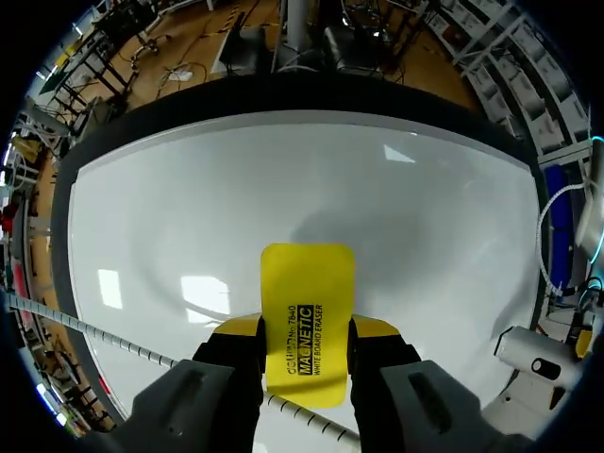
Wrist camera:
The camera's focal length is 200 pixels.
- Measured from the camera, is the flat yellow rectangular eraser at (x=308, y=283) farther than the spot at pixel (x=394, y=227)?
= Nope.
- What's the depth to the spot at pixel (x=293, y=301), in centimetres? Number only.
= 9
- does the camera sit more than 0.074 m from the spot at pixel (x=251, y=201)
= Yep.
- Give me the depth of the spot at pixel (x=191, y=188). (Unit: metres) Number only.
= 0.15
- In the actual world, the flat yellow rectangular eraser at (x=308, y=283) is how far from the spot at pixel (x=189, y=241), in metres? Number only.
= 0.12
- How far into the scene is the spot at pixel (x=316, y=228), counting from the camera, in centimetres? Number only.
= 16
